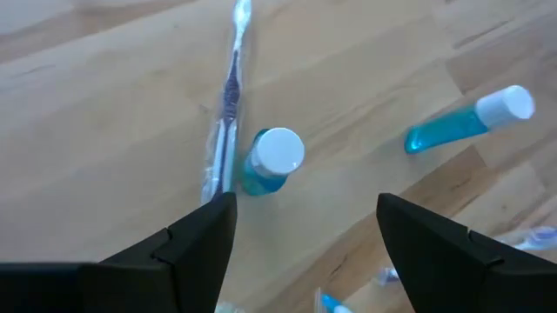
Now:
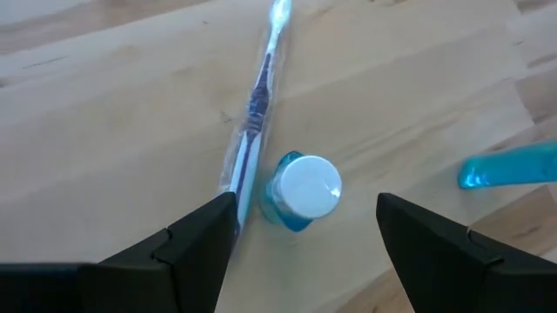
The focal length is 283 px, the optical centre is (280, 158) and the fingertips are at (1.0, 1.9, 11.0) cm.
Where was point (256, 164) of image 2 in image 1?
[234, 146]
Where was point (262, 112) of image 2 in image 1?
[235, 102]
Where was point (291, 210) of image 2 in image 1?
[267, 171]
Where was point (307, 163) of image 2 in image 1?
[276, 134]
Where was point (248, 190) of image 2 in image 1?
[230, 169]
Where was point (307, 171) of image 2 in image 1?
[277, 140]
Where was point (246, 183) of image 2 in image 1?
[227, 163]
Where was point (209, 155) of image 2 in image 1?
[191, 143]
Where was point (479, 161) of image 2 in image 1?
[421, 127]
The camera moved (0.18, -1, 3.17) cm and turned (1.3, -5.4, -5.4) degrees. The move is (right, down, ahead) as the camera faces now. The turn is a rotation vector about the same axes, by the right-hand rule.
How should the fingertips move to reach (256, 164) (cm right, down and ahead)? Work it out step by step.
Match in image 1: (234, 146)
Lens distortion: small, but the parallax is too slight for a reliable depth
Depth by eye ≈ 18.2 cm
Right of the camera = (x - centre x) * depth / focal length = (256 - 280) * 18.2 / 283 = -1.5 cm
Down from the camera = (y - centre y) * depth / focal length = (164 - 158) * 18.2 / 283 = 0.4 cm
From the fingertips = (right, down, depth) - fingertips = (-1.5, 0.4, 18.2) - (1.0, 1.9, 11.0) = (-2.5, -1.5, 7.2) cm
Would the fingertips close on that exact spot? no
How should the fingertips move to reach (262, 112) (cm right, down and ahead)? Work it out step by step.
Match in image 1: (235, 102)
Lens distortion: small
Without the rotation = (235, 102) rotated by (-1.3, 5.4, 5.4) degrees = (267, 106)
Parallax in y = 106 - 112 = -6 px, too small to triangulate
Depth by eye ≈ 18.8 cm
Right of the camera = (x - centre x) * depth / focal length = (262 - 280) * 18.8 / 283 = -1.2 cm
Down from the camera = (y - centre y) * depth / focal length = (112 - 158) * 18.8 / 283 = -3.1 cm
From the fingertips = (right, down, depth) - fingertips = (-1.2, -3.1, 18.8) - (1.0, 1.9, 11.0) = (-2.2, -5.0, 7.8) cm
Would the fingertips close on that exact spot? no
